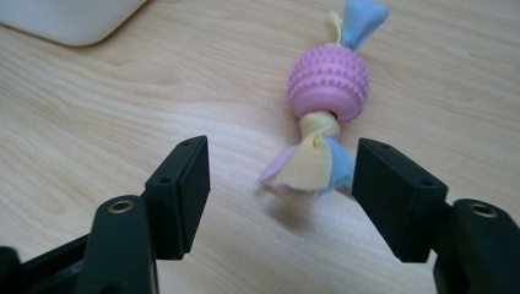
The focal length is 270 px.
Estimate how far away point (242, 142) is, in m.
0.20
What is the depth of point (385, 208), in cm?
8.3
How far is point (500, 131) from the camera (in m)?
0.21
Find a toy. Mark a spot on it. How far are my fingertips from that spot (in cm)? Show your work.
Where the fingertips would meet: pixel (280, 162), depth: about 11.2 cm
Toy: pixel (329, 81), depth: about 16.5 cm
Forward = object depth - fingertip depth = 16.5 - 11.2 = 5.3 cm
Right of the fingertips: about 3.4 cm
Down from the fingertips: about -4.7 cm
Straight-line distance = sqrt(forward^2 + right^2 + down^2) = sqrt(5.3^2 + 3.4^2 + (-4.7)^2) = 7.9 cm
